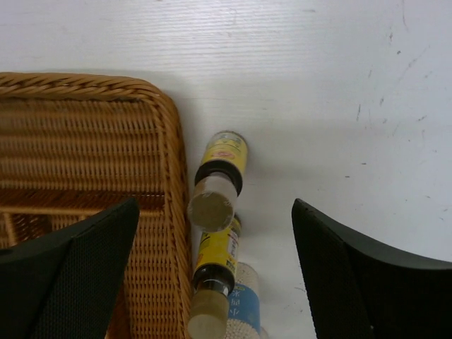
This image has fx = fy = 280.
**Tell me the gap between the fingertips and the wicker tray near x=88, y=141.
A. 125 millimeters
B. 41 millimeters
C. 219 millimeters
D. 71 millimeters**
C

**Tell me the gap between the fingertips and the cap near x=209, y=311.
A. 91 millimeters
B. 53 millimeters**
A

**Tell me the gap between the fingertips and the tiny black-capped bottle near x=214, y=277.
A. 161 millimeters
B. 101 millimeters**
B

